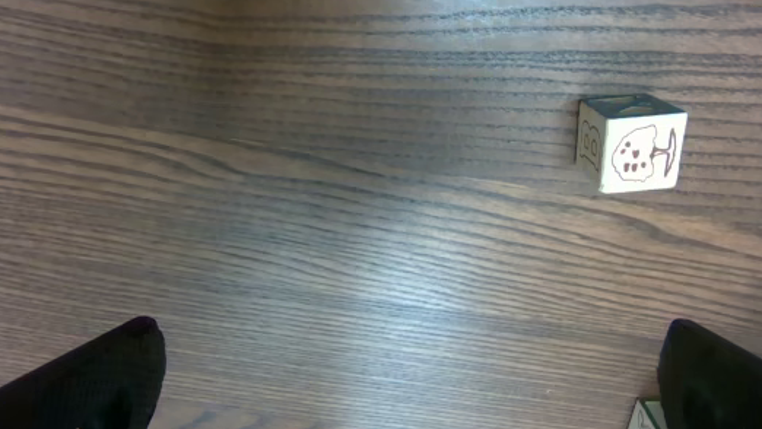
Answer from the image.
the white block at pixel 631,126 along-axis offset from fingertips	9.3 cm
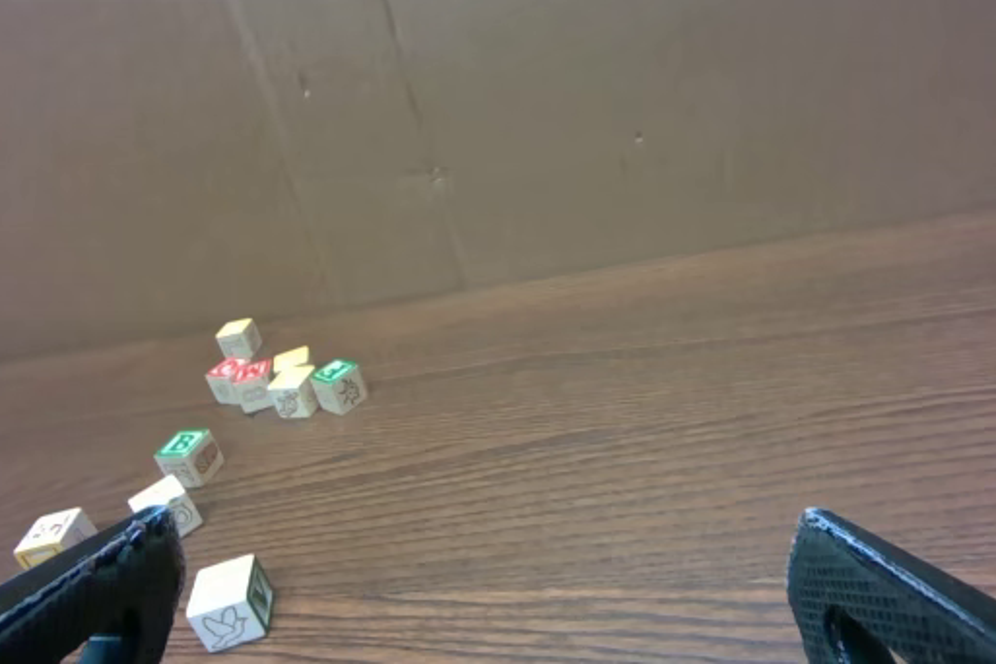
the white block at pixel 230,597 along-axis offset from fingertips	14.9 cm
